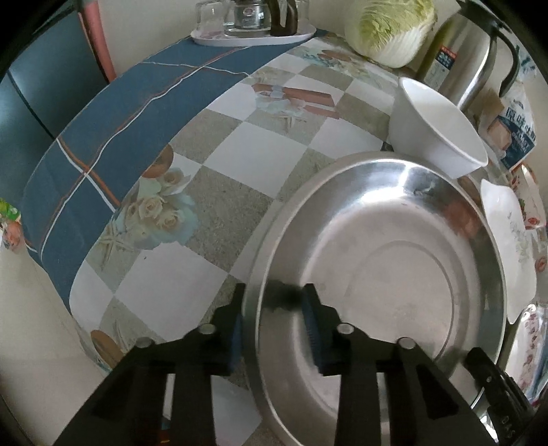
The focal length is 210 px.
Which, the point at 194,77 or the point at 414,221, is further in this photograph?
the point at 194,77

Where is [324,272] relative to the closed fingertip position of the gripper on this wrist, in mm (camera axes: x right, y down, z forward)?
(33, -11, 1)

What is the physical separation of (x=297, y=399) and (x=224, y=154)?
0.609 feet

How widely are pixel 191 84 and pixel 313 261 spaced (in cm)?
25.5

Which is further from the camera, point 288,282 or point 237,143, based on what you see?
point 237,143

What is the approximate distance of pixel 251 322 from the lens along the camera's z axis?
91mm

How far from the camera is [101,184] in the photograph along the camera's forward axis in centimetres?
15.2

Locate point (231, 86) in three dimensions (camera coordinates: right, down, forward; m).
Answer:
(-0.050, -0.176, 0.199)

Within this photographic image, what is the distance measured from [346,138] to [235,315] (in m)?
0.178

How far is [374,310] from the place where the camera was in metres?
0.125

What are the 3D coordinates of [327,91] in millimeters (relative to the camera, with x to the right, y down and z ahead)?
(65, -173, 203)

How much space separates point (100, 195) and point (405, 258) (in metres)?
0.273

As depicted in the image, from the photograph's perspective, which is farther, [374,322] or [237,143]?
[237,143]

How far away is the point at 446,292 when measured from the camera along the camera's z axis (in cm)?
12.9

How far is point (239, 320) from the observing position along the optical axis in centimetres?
8.9

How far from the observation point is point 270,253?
0.104 metres

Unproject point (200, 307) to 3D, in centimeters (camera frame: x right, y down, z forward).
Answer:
(-4.6, 4.6, 12.3)

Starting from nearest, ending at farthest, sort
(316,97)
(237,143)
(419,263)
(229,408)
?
(229,408), (419,263), (237,143), (316,97)

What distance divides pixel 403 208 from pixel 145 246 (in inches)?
8.06

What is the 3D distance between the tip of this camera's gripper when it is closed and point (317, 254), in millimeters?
37

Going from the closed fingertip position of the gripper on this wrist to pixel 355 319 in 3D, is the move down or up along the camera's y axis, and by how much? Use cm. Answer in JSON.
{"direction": "down", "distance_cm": 2.1}

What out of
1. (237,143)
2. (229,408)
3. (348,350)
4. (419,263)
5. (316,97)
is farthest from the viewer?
(316,97)

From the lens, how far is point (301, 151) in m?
0.167

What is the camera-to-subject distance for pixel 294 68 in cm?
22.0

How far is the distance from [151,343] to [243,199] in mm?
112

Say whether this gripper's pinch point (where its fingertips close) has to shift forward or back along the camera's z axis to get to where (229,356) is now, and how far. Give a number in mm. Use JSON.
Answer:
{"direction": "back", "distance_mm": 65}

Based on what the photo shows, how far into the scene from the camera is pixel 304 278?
5.07 inches
